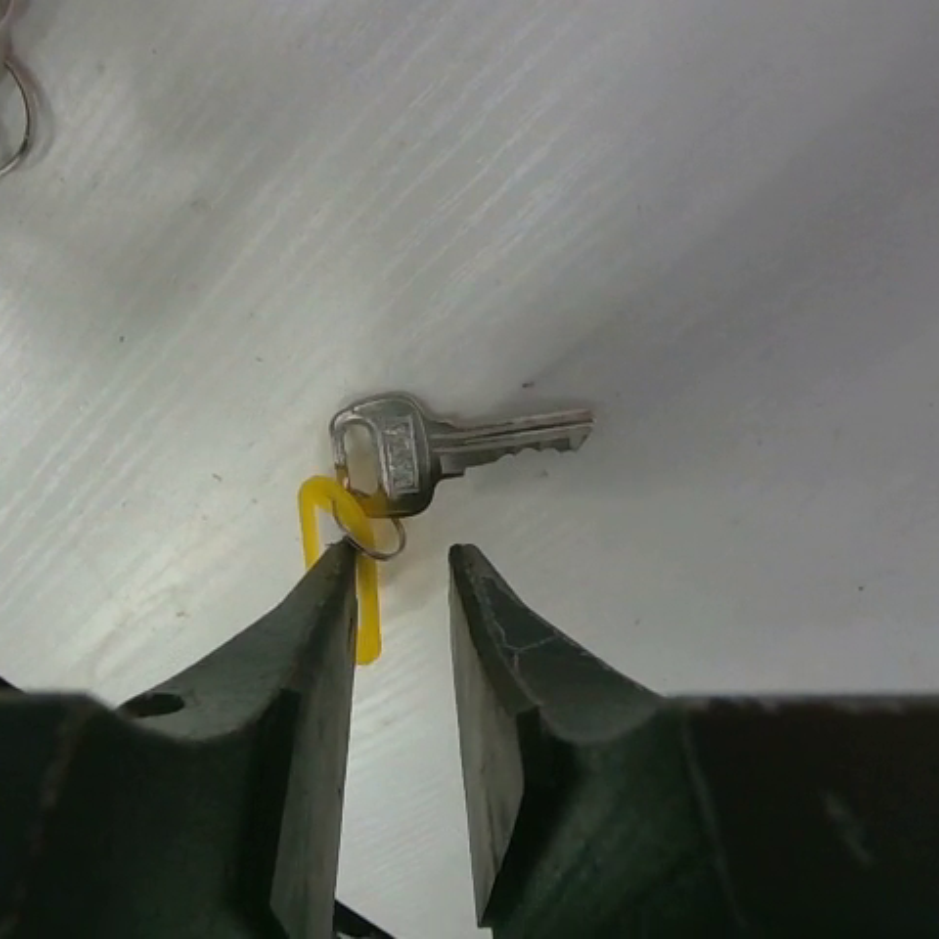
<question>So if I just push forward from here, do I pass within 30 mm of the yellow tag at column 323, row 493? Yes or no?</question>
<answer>Yes</answer>
